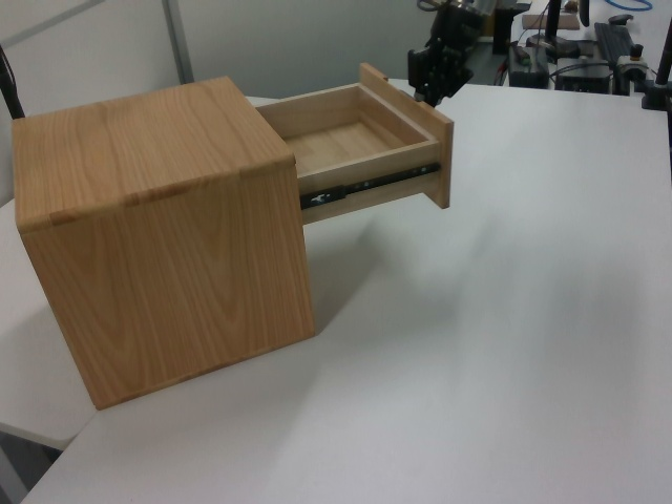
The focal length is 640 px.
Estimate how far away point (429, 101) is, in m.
1.081
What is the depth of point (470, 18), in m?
0.990
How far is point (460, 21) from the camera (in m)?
0.992
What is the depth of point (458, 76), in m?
1.081
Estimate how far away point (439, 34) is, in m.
1.010
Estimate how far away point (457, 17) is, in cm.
99.1
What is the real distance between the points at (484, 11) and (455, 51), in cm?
7.9
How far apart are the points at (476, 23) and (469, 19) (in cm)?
1.4
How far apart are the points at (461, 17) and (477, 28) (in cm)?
3.5
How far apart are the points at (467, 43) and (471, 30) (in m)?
0.019
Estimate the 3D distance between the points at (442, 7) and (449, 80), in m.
0.114
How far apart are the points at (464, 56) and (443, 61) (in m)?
0.051
